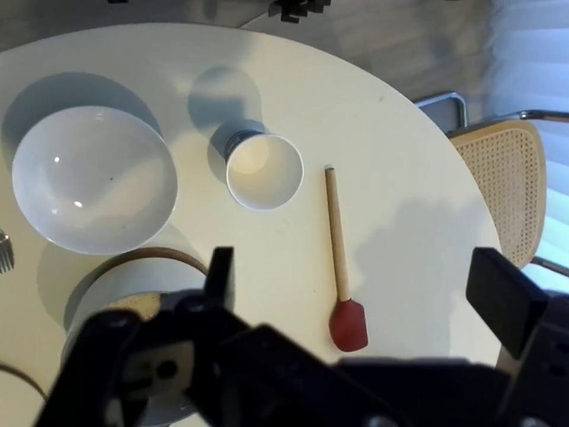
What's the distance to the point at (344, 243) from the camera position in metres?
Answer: 0.676 meters
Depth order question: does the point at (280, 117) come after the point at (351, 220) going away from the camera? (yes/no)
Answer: no
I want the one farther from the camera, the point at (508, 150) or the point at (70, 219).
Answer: the point at (508, 150)
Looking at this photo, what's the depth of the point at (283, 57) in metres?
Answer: 0.550 meters
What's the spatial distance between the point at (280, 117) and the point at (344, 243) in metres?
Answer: 0.223 meters
